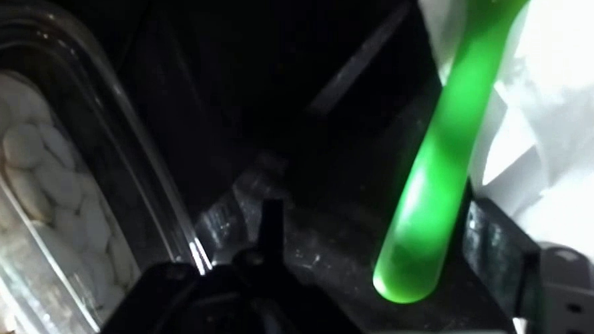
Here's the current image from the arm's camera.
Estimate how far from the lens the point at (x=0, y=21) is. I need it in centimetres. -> Maybe 14.2 centimeters.
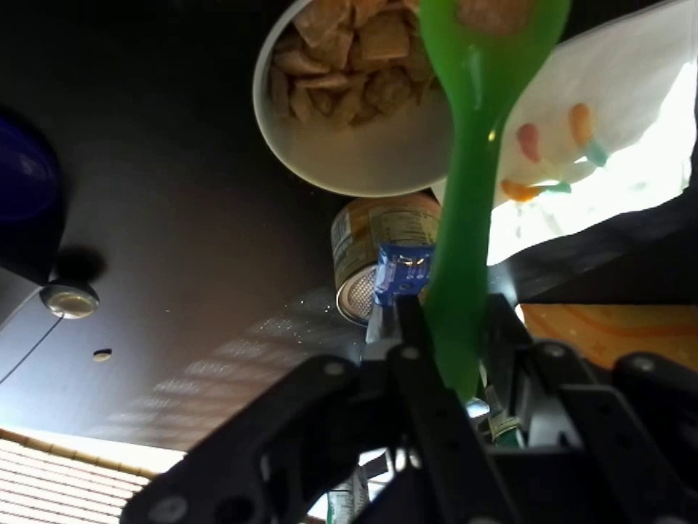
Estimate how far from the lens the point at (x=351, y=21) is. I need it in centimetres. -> Maybe 21.7 centimeters.
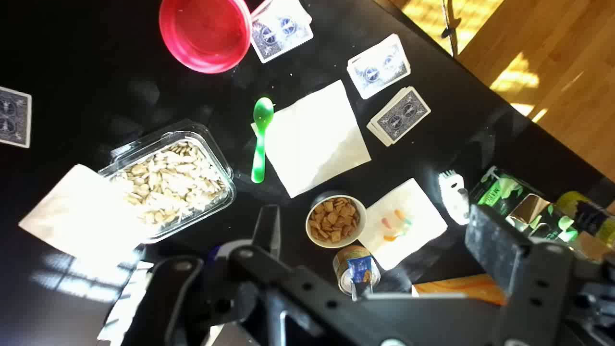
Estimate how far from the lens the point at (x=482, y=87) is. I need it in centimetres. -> Maybe 61.7 centimeters.
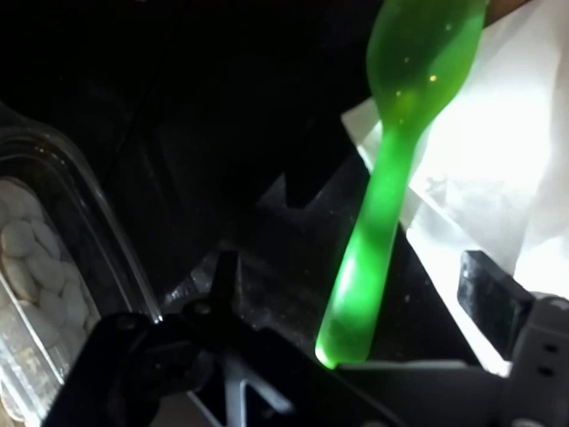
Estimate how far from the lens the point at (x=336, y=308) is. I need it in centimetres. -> Maybe 17.2 centimeters.
